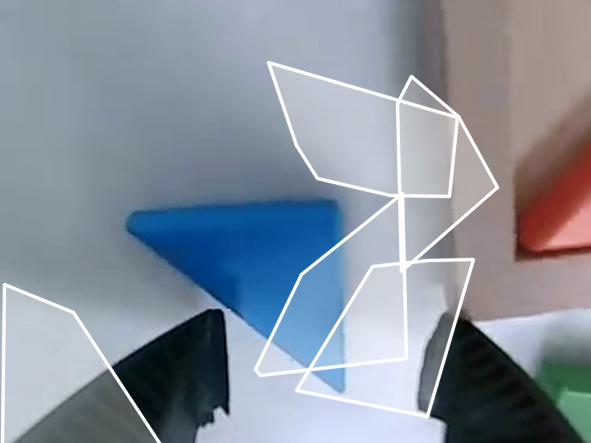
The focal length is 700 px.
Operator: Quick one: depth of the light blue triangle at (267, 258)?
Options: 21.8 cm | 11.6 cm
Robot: 11.6 cm
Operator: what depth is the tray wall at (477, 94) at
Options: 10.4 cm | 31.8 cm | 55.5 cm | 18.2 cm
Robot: 10.4 cm
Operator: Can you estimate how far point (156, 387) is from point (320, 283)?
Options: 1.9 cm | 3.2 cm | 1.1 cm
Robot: 3.2 cm
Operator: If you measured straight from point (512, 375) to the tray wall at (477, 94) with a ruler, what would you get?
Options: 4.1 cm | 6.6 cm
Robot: 4.1 cm
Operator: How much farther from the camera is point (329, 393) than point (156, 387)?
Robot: 2.5 cm
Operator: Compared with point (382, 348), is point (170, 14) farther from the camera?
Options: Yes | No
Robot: No
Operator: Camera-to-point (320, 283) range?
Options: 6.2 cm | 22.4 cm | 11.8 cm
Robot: 11.8 cm
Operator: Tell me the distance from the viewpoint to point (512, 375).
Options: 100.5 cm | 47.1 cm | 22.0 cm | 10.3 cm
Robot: 10.3 cm
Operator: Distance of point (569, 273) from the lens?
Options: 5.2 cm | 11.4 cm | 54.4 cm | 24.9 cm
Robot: 11.4 cm
